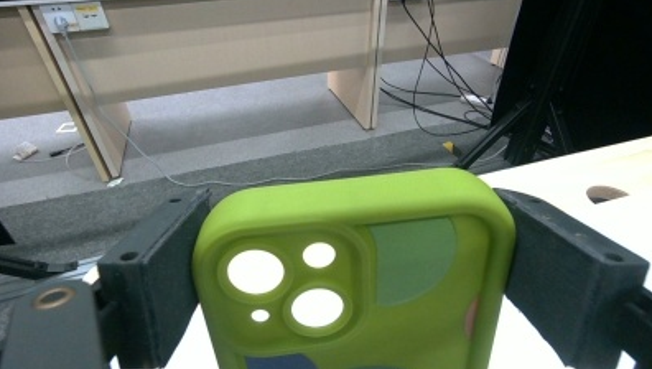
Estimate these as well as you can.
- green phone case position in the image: <358, 274>
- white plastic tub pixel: No white plastic tub in this image.
